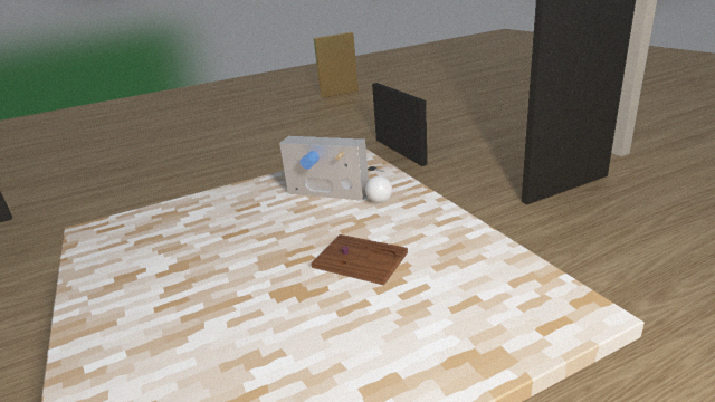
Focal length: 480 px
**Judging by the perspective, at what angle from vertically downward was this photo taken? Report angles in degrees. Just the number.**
63

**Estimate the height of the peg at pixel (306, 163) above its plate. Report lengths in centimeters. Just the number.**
3.4

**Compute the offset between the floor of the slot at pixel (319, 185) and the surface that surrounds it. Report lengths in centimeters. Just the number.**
0.6

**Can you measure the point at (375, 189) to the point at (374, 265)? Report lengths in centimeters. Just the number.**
22.9

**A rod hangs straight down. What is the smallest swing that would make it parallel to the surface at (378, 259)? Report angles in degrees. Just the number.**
87

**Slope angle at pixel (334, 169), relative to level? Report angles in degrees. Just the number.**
90

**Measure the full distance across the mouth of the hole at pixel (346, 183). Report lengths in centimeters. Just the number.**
2.6

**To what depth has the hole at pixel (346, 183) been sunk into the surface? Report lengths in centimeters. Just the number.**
1.0

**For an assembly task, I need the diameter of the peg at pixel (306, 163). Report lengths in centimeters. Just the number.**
2.8

